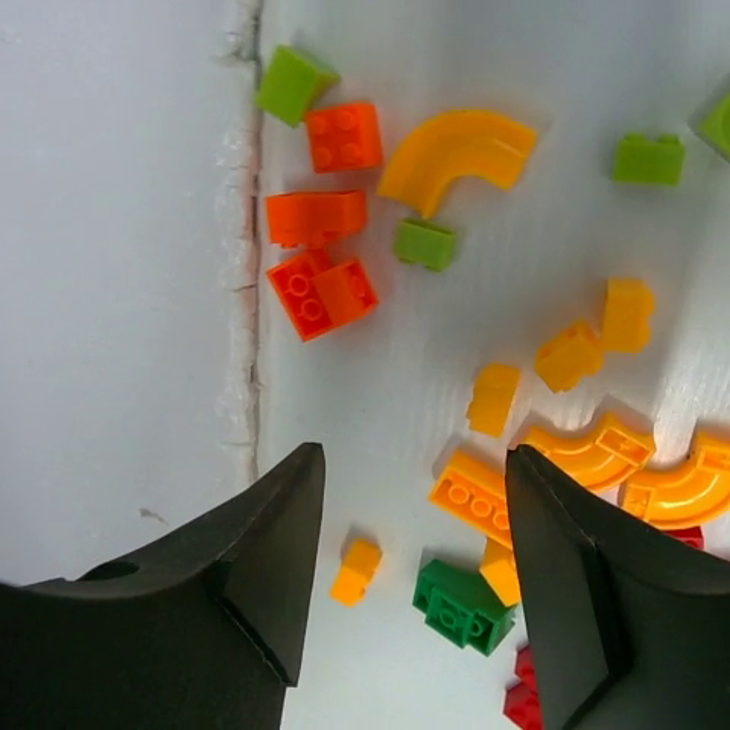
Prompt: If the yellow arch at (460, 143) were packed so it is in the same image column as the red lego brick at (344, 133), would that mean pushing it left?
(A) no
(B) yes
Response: (B) yes

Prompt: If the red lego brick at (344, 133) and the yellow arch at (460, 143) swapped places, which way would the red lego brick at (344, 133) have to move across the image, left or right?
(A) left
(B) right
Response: (B) right

